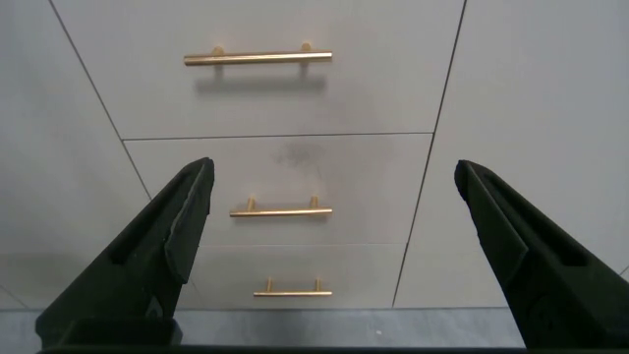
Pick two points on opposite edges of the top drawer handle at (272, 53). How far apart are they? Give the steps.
Physical size: about 15.3 cm
Edges: (185, 56), (331, 52)
Size in pixels = sqrt((331 - 185)^2 + (56 - 52)^2) = 146 px
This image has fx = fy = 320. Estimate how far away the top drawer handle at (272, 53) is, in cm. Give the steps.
Depth = focal length * physical size / size in pixels = 320 * 15.3 / 146 = 33.5 cm
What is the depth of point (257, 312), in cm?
78.6
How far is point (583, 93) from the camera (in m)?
0.39
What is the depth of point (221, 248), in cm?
60.0
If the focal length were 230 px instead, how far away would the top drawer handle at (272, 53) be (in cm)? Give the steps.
Depth = focal length * physical size / size in pixels = 230 * 15.3 / 146 = 24.1 cm
